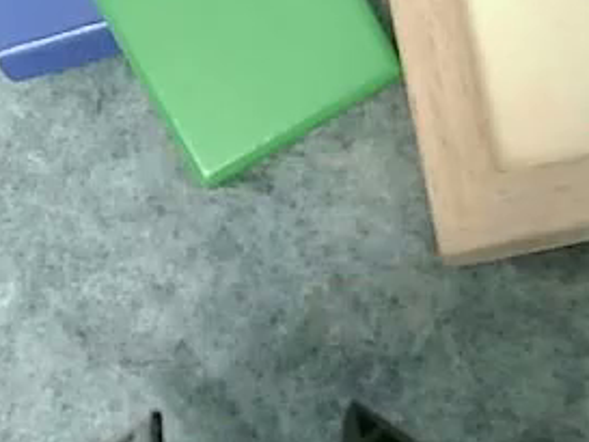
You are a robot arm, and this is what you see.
1. Check whether the distance from the camera to the spot at pixel 344,320 is below 0.08 m.
Options: No | Yes
No
2. How far into the scene is the spot at pixel 11,175, counting from the camera?
Options: 0.096 m | 0.163 m
0.163 m
3. Tell me the distance from the viewpoint to the spot at pixel 50,26.
Options: 0.160 m | 0.074 m
0.160 m
4. Check: the spot at pixel 102,63 nearer than 0.39 m to camera?
Options: Yes | No
Yes
5. how far is the spot at pixel 102,63 from the spot at pixel 124,44 in real life
In metres, please.
0.018 m
6. Judging from the image, how far is the spot at pixel 48,412 from the spot at pixel 11,175?
Options: 0.040 m | 0.166 m | 0.082 m | 0.020 m
0.040 m
7. What's the depth to the spot at pixel 48,412?
Options: 0.032 m | 0.070 m | 0.152 m | 0.015 m
0.152 m
8. Along the viewing direction, how far away is the spot at pixel 124,44?
Options: 0.640 m | 0.147 m | 0.306 m
0.147 m
